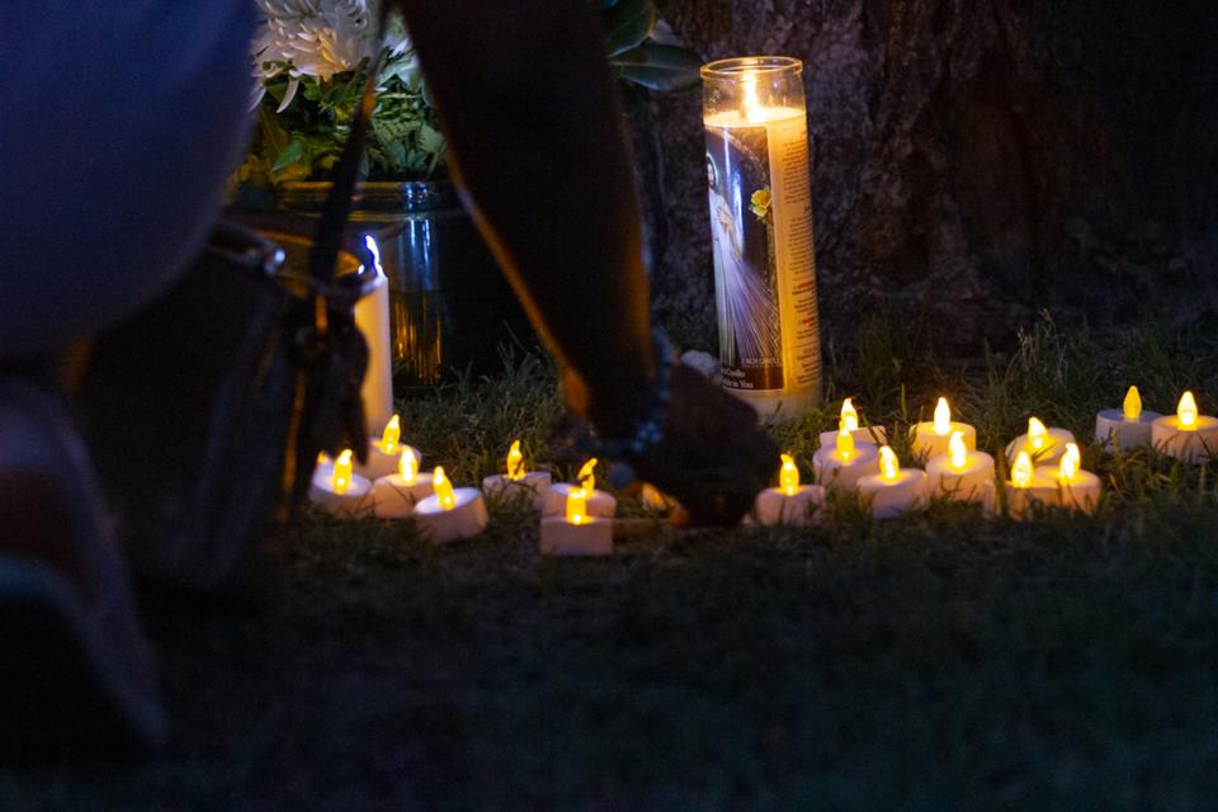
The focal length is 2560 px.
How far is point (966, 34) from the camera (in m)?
1.642
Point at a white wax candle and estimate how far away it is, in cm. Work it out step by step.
Pixel: (376, 347)
Edges: (371, 235), (388, 471)
Apparent size = √((388 − 371)² + (471 − 235)²) = 237 px
Actual size ≈ 13.7 cm
Depth = focal length × actual size ÷ apparent size = 2560 × 13.7 ÷ 237 = 148.0 cm
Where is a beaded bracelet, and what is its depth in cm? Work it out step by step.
Pixel: (645, 423)
Edges: (609, 482), (674, 349)
Apparent size = √((674 − 609)² + (482 − 349)²) = 148 px
Actual size ≈ 7.1 cm
Depth = focal length × actual size ÷ apparent size = 2560 × 7.1 ÷ 148 = 122.8 cm
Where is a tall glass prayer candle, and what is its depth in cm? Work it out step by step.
Pixel: (763, 230)
Edges: (750, 57), (773, 410)
Apparent size = √((773 − 750)² + (410 − 57)²) = 354 px
Actual size ≈ 20.9 cm
Depth = focal length × actual size ÷ apparent size = 2560 × 20.9 ÷ 354 = 151.1 cm
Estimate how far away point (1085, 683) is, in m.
1.087
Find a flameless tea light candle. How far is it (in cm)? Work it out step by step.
Pixel: (451, 511)
Edges: (415, 505), (487, 519)
Apparent size = √((487 − 415)² + (519 − 505)²) = 73 px
Actual size ≈ 3.8 cm
Depth = focal length × actual size ÷ apparent size = 2560 × 3.8 ÷ 73 = 133.3 cm
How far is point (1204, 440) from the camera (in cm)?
139.3
